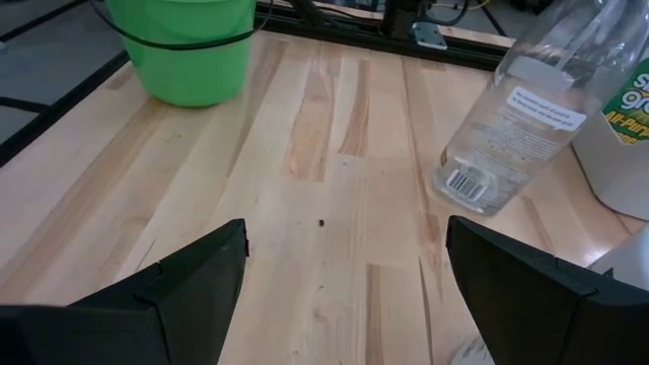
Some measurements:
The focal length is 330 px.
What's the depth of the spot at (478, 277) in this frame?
Maybe 9 centimetres.
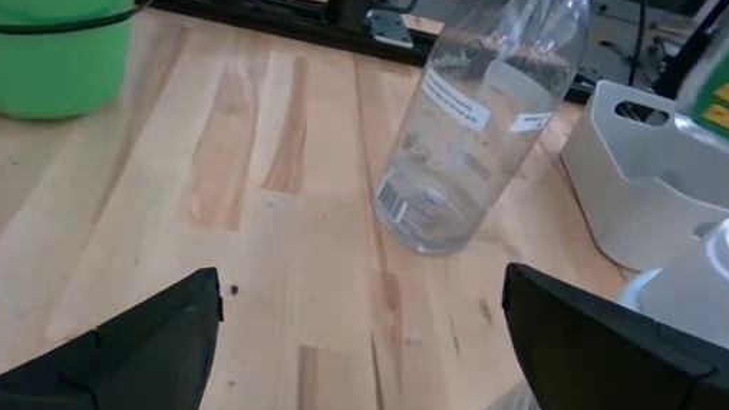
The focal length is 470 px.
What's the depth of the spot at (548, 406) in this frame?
Maybe 9 centimetres.
